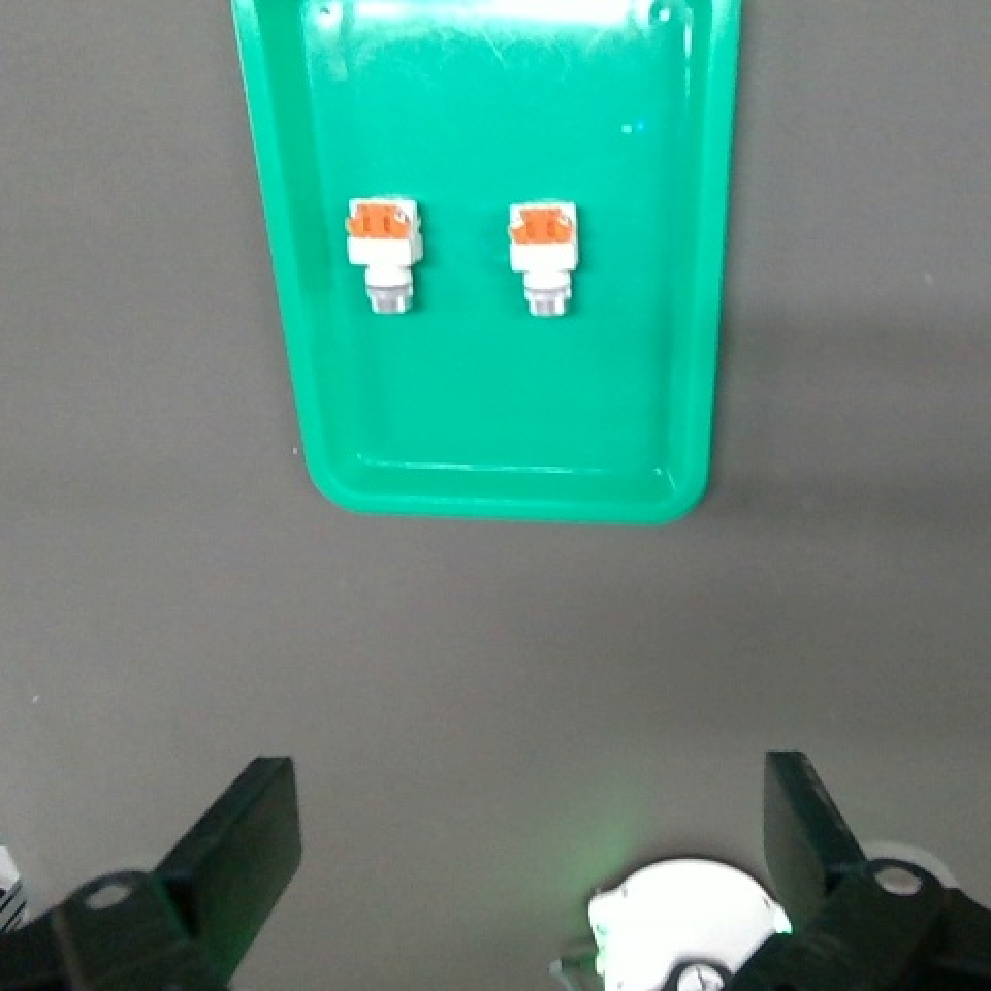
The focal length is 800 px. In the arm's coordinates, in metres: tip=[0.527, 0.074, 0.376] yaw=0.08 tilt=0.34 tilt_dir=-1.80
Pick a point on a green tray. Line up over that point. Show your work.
Green tray: pixel (457, 407)
Where the gripper would land: (630, 361)
Offset right in the picture ≈ -0.115 m
Offset up in the picture ≈ -0.032 m
Picture right, in the arm's axes = (cos(yaw), sin(yaw)) = (cos(0.08), sin(0.08)) = (0.997, 0.080)
Picture up, in the arm's axes = (-sin(yaw), cos(yaw)) = (-0.080, 0.997)
Move = offset right · picture right + offset up · picture up = -0.115 · (0.997, 0.080) + (-0.032) · (-0.080, 0.997) = (-0.112, -0.041) m
New position = tip + move = (0.527, 0.074) + (-0.112, -0.041) = (0.415, 0.033) m
Length of the move = √((-0.112)² + (-0.041)²) = 0.119 m
Lined up before moving (within 0.02 m)? 0.119 ≥ 0.02, so no
